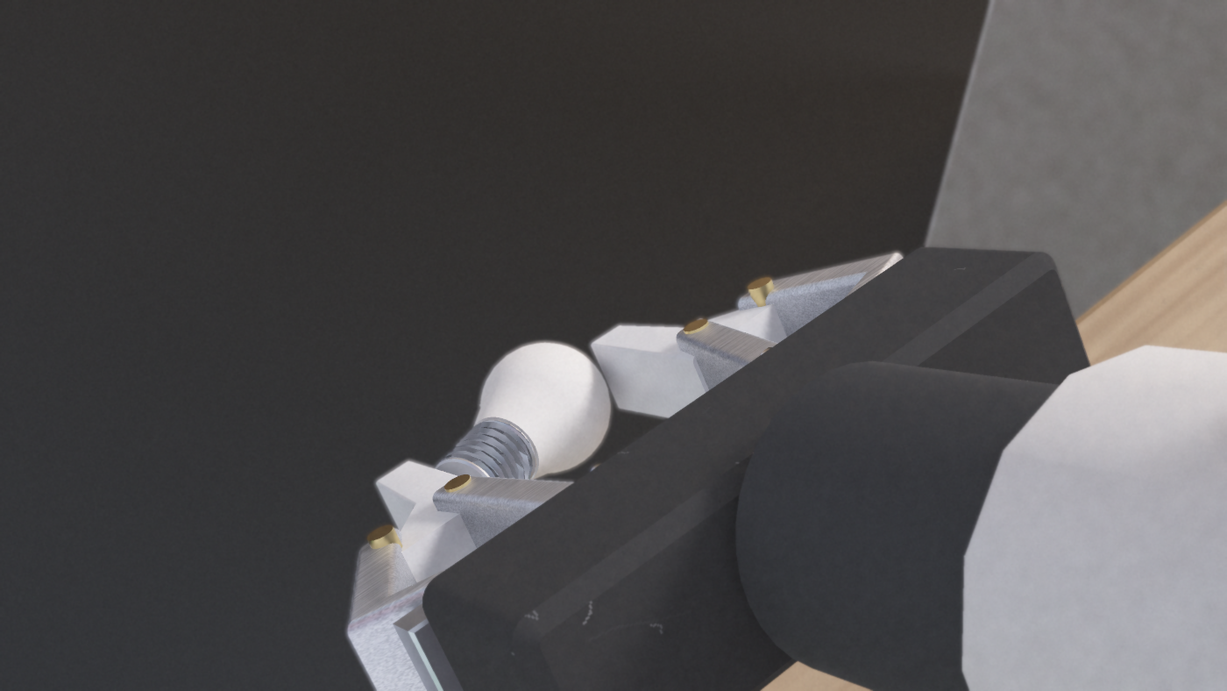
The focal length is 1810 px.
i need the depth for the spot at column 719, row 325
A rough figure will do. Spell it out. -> thirty centimetres
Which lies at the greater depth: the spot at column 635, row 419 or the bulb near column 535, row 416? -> the spot at column 635, row 419
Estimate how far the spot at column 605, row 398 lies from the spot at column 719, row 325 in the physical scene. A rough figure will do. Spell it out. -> three centimetres
